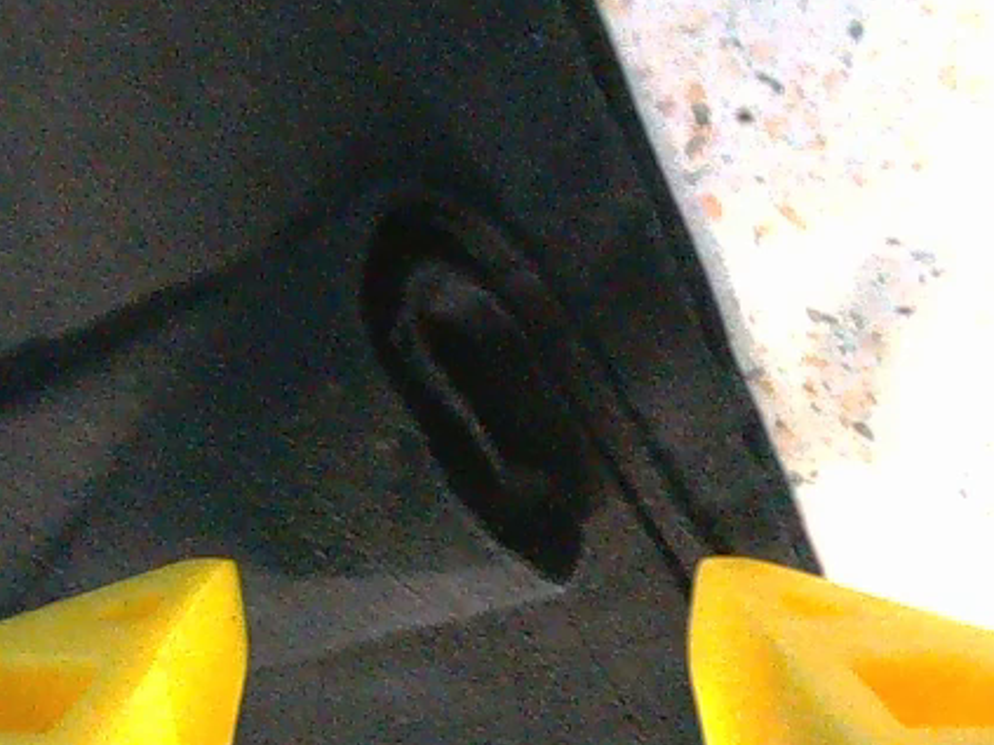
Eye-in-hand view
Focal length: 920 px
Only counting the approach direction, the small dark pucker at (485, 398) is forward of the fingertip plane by 2 cm.
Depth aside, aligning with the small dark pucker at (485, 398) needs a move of 0 cm to the right and 1 cm up.
